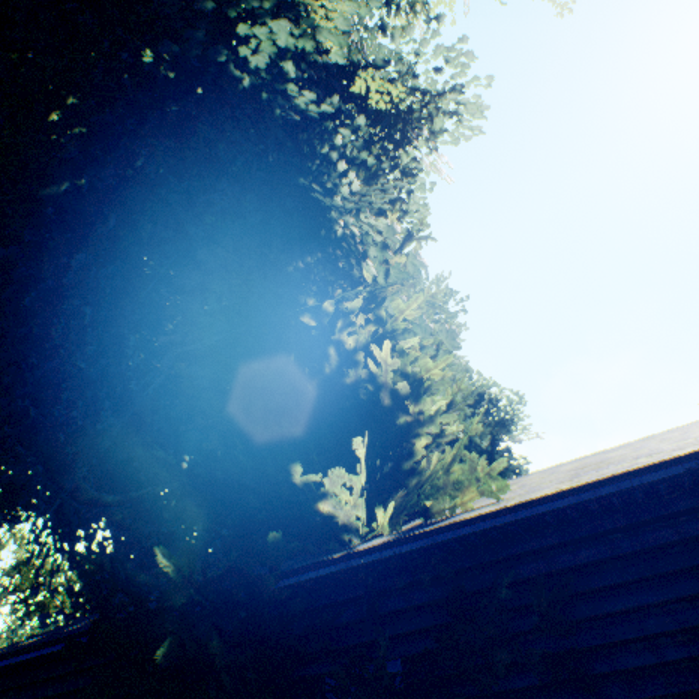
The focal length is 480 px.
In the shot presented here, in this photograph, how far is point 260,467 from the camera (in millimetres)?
8016

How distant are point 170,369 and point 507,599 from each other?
28.2 ft

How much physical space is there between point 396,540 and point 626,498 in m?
2.47

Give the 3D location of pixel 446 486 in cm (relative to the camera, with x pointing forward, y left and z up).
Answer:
(608, -122, -169)

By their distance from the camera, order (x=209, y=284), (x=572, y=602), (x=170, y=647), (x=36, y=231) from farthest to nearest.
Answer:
(x=209, y=284) → (x=36, y=231) → (x=572, y=602) → (x=170, y=647)

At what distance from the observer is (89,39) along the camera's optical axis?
6.46m

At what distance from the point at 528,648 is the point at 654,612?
1.29m

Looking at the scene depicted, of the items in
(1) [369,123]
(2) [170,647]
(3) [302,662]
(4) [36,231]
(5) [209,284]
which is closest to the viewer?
(2) [170,647]

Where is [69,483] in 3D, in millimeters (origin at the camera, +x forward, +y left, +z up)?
(7237, 3941, -1868)

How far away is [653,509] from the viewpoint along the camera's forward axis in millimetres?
5113

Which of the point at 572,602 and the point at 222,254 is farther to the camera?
the point at 222,254

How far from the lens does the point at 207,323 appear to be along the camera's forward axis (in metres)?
8.51

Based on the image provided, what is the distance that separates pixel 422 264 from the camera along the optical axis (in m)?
9.35

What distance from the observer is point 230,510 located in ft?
25.5

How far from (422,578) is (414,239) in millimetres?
8995

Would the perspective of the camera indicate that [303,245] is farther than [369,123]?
No

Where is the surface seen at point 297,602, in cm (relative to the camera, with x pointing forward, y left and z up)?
(592, 59, -294)

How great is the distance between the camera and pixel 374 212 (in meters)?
9.60

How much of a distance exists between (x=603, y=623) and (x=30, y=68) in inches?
365

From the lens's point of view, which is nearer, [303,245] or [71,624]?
[303,245]

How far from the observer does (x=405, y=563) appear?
6.15 metres

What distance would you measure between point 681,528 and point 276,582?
173 inches

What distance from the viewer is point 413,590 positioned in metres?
5.85
